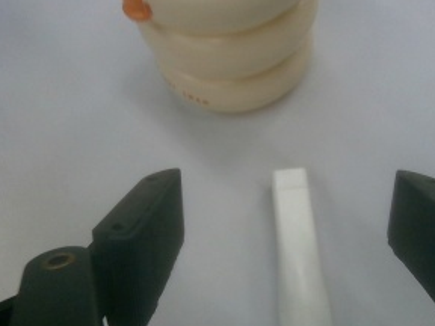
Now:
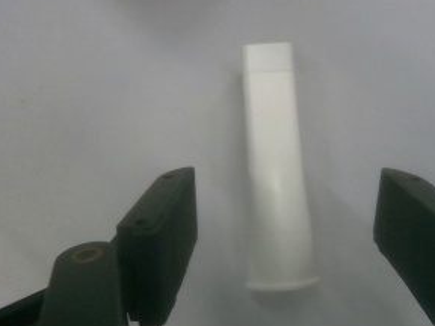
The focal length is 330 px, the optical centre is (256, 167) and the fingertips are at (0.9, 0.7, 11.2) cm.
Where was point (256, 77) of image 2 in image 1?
[282, 193]
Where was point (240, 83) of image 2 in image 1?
[270, 194]
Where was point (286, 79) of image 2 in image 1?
[303, 193]
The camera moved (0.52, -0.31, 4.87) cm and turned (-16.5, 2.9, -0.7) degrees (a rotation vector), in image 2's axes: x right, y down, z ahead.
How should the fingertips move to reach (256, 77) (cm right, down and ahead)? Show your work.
Same point in image 1: (282, 193)
Lens distortion: small
Without the rotation = (282, 193) rotated by (16.5, -2.9, 0.7) degrees = (266, 97)
Disparity in y = 97 - 77 = 20 px
Pixels from centre = 97 - 167 = -70 px
Depth = (focal length · move down - pixels from centre · move ahead) / disparity = (330 · (-0.31) - (-70) · 4.87) / 20 = (-102.3 - (-340.9)) / 20 = 238.6 / 20 = 11.9 cm
Right of the camera = (x - centre x) · depth / focal length = (256 - 256) · 11.9 / 330 = 0.0 cm
Down from the camera = (y - centre y) · depth / focal length = (77 - 167) · 11.9 / 330 = -3.2 cm
From the fingertips = (right, down, depth) - fingertips = (0.0, -3.2, 11.9) - (0.9, 0.7, 11.2) = (-0.9, -3.9, 0.7) cm
Is that point where the fingertips would close? no
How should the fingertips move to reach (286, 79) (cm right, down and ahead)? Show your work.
Same point in image 1: (303, 193)
Lens distortion: small, but there's too little parallax to triangulate reliably
Estimated depth ≈ 12.0 cm
Right of the camera = (x - centre x) · depth / focal length = (286 - 256) · 12.0 / 330 = 1.1 cm
Down from the camera = (y - centre y) · depth / focal length = (79 - 167) · 12.0 / 330 = -3.2 cm
From the fingertips = (right, down, depth) - fingertips = (1.1, -3.2, 12.0) - (0.9, 0.7, 11.2) = (0.2, -3.9, 0.8) cm
Is that point where the fingertips would close? no
